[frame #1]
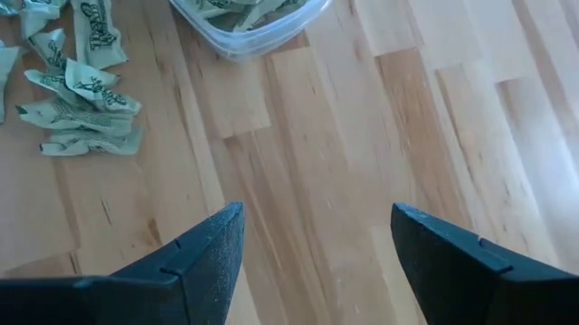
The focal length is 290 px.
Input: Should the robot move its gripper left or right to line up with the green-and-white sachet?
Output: left
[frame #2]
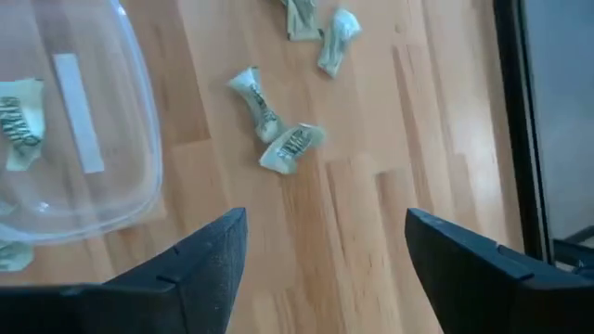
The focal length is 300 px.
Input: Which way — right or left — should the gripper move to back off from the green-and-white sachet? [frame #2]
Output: right
